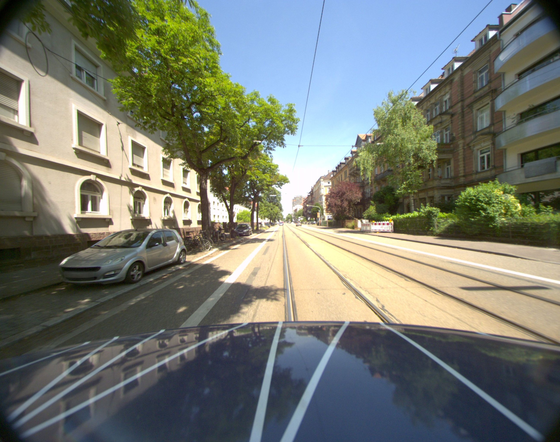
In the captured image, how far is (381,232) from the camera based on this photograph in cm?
2037

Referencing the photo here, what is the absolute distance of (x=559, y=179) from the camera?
11.2 metres

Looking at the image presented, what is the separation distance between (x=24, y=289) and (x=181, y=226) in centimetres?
1232

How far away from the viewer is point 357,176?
141 feet

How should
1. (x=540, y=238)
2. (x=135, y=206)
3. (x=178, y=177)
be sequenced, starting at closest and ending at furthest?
(x=540, y=238) → (x=135, y=206) → (x=178, y=177)

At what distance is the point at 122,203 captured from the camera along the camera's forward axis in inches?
433

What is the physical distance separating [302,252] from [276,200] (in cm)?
6643

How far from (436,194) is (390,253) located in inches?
562

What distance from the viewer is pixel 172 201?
15859 millimetres

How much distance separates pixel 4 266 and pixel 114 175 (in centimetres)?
575

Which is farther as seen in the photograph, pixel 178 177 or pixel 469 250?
pixel 178 177

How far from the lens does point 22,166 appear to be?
22.3 ft

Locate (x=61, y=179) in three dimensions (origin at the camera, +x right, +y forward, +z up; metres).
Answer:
(-8.92, 7.97, 1.78)

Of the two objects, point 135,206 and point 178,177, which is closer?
point 135,206

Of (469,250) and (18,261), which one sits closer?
(18,261)

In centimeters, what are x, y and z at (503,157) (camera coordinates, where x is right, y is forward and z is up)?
(1696, 1502, 502)

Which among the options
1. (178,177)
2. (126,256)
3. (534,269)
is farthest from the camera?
(178,177)

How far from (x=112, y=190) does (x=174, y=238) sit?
601 cm

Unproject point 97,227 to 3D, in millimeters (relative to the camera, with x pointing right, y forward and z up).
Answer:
(-8915, 9539, -206)

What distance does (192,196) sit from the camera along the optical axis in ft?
64.2

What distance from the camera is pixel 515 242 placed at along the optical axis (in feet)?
31.9

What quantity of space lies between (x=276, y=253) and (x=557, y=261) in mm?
10572

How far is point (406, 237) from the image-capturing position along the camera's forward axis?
17.2 metres
